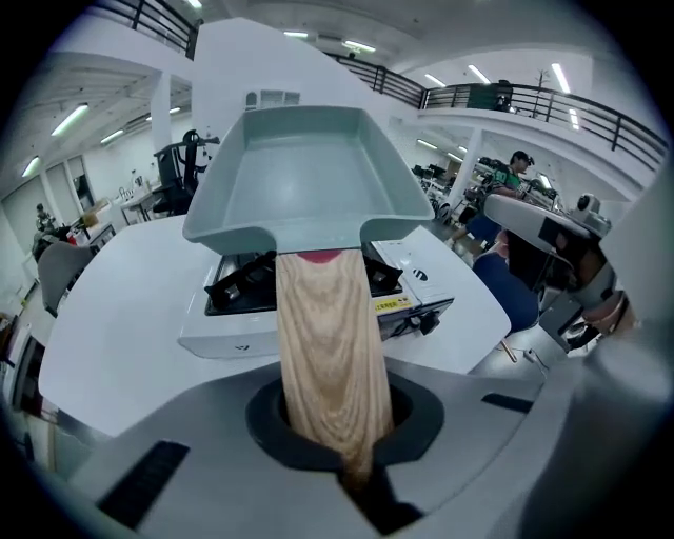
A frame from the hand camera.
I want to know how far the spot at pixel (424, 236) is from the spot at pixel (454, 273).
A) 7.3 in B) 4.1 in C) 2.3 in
A

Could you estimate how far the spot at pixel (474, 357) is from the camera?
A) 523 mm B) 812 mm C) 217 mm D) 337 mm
C

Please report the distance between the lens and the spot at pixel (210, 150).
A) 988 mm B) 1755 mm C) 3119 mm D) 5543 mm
B

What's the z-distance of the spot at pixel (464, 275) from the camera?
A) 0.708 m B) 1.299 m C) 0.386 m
C

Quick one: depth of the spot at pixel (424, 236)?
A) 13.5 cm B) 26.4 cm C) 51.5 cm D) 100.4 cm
C

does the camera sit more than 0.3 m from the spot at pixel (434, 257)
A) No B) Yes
B

